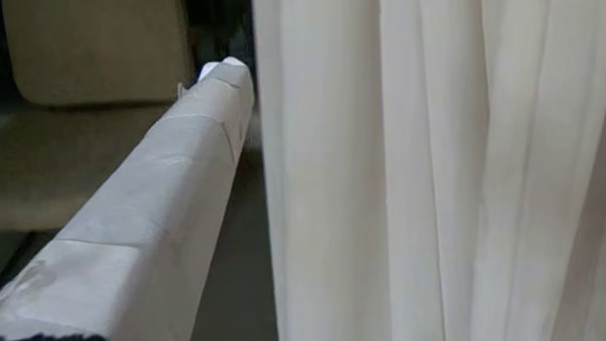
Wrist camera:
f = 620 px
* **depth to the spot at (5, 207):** 169.3 centimetres
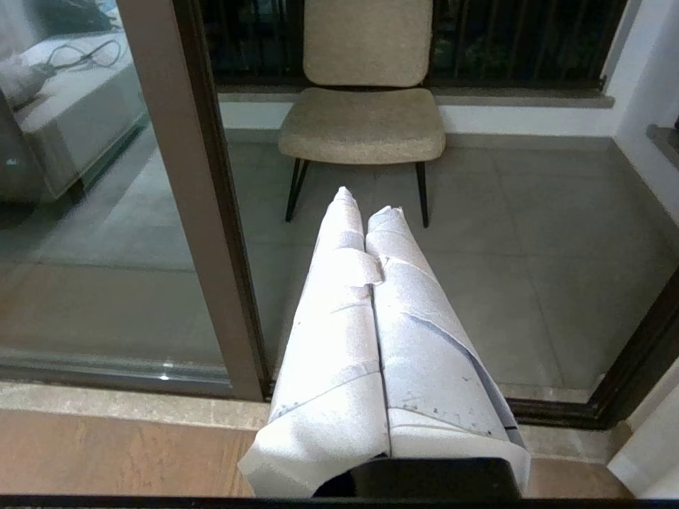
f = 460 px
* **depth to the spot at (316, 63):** 196.7 centimetres
